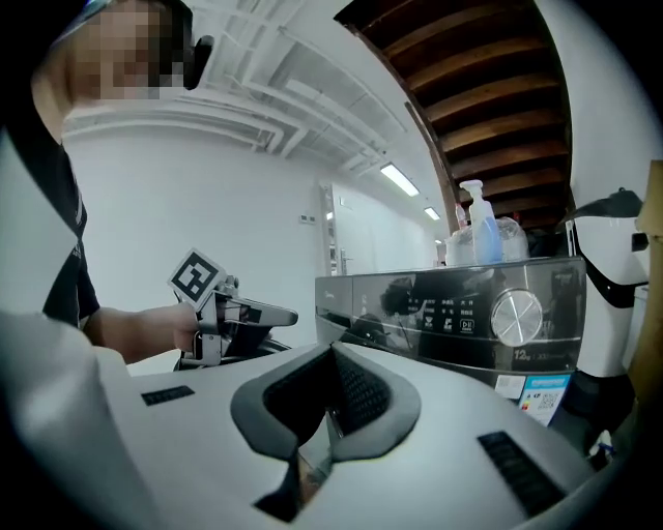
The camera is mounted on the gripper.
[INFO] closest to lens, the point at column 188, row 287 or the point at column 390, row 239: point at column 188, row 287
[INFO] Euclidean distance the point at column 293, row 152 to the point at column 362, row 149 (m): 0.85
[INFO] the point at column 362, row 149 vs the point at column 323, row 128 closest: point at column 323, row 128
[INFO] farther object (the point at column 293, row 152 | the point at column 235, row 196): point at column 293, row 152
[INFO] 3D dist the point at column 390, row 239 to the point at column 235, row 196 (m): 2.45
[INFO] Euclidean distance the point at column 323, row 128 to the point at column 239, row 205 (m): 1.22
